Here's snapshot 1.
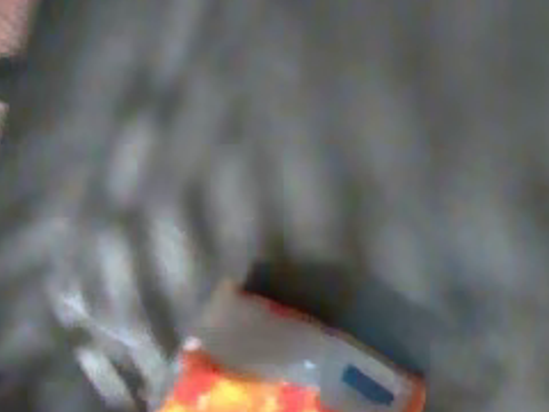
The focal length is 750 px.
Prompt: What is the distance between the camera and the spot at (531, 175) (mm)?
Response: 129 mm

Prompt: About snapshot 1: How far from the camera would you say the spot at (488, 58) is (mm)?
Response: 125 mm

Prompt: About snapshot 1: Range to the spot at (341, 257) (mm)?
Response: 155 mm

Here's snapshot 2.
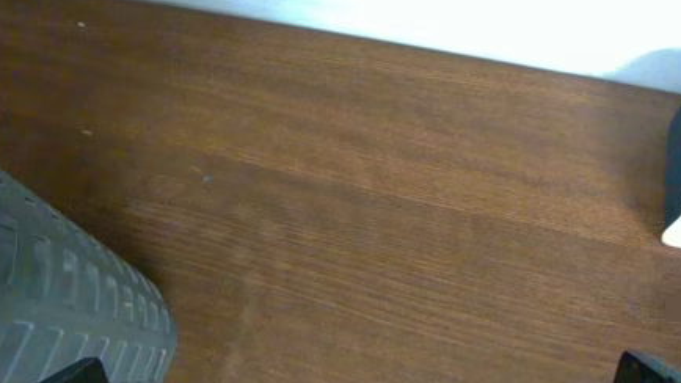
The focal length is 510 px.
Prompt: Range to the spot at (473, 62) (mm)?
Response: 471 mm

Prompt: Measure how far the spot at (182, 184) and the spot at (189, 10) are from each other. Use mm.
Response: 193 mm

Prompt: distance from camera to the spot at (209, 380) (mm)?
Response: 393 mm

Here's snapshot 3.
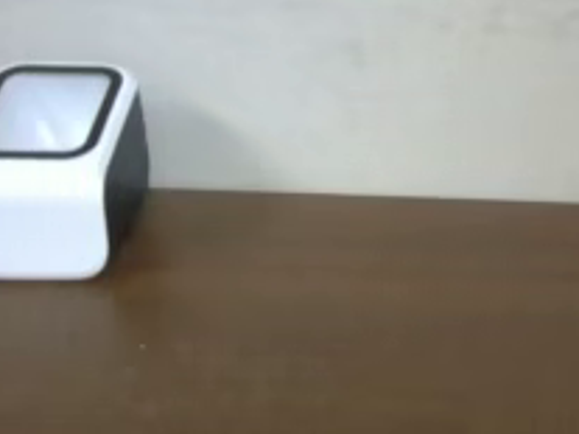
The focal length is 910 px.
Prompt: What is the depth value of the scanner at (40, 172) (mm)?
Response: 530 mm

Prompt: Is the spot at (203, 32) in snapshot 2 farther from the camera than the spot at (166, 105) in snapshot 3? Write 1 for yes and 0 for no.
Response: 0

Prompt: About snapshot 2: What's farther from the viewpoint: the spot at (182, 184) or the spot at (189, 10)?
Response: The spot at (189, 10)

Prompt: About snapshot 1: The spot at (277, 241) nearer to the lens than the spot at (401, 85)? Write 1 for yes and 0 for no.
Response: 0

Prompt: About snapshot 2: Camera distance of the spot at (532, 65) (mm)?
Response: 463 mm

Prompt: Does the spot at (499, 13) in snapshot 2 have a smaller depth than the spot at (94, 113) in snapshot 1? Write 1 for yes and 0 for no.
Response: 0

